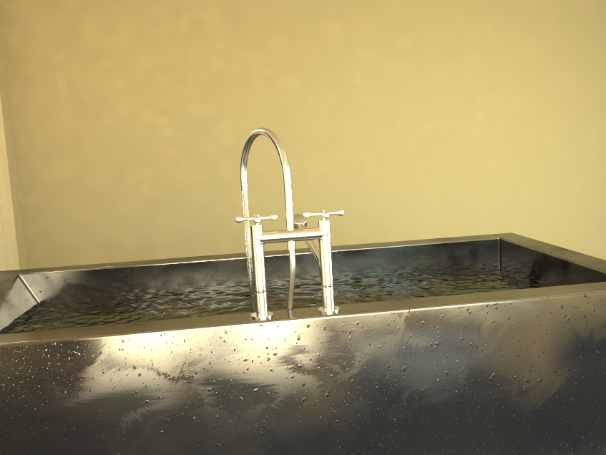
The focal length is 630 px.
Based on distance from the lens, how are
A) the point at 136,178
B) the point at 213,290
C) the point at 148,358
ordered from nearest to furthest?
1. the point at 148,358
2. the point at 213,290
3. the point at 136,178

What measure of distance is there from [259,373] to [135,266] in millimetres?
1073

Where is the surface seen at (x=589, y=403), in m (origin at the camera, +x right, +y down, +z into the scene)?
(0.74, 0.45, 1.61)

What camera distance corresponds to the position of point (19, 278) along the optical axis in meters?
2.38

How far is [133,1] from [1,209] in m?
1.73

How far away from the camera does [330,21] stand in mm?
4730

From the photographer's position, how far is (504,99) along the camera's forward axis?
16.2 ft

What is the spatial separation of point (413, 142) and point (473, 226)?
2.73 feet

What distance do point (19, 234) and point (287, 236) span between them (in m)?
3.70

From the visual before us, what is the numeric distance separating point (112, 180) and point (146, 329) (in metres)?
3.43

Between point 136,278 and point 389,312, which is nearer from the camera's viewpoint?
point 389,312

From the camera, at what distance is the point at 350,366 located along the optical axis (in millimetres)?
1539

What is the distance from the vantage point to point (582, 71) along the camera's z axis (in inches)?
195

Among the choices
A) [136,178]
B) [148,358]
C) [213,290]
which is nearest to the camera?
[148,358]

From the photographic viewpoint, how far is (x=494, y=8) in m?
4.84

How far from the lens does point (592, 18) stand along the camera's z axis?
4921 mm

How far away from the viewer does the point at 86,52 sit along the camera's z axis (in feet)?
15.1

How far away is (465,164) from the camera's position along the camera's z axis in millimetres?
4958

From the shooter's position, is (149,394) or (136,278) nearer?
(149,394)

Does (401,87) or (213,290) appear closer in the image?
(213,290)

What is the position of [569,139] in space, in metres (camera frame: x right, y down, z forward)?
(2.13, -0.71, 5.02)

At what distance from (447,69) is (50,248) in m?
3.28

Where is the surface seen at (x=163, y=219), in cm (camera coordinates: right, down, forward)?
(-104, -6, 479)
